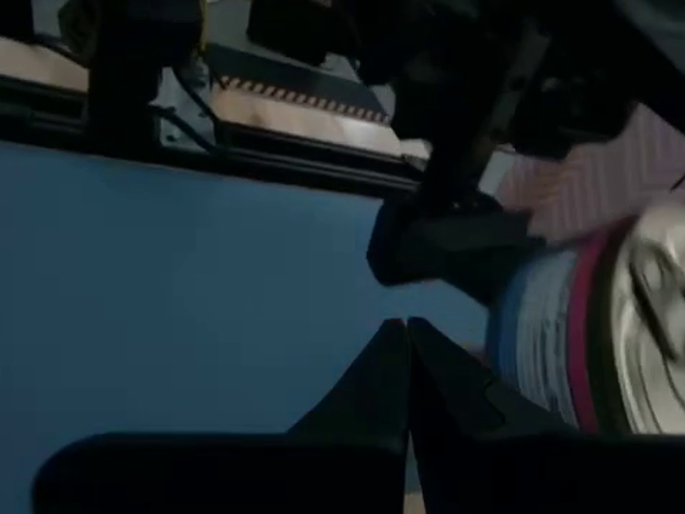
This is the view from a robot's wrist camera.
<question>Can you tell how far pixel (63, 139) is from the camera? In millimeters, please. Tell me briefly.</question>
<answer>Approximately 408 millimetres.</answer>
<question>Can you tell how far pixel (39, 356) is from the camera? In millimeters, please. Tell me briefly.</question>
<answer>Approximately 276 millimetres.</answer>
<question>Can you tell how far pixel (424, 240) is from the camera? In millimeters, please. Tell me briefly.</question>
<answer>Approximately 166 millimetres.</answer>
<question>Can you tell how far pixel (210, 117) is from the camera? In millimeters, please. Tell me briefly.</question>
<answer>Approximately 468 millimetres.</answer>
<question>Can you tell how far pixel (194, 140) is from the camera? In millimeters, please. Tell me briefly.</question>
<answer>Approximately 446 millimetres.</answer>
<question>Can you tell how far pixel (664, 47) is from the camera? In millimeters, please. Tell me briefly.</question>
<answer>Approximately 90 millimetres.</answer>
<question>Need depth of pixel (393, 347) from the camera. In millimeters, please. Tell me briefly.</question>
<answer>Approximately 87 millimetres.</answer>
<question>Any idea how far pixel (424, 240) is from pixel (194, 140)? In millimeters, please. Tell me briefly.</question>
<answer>It's about 345 millimetres.</answer>
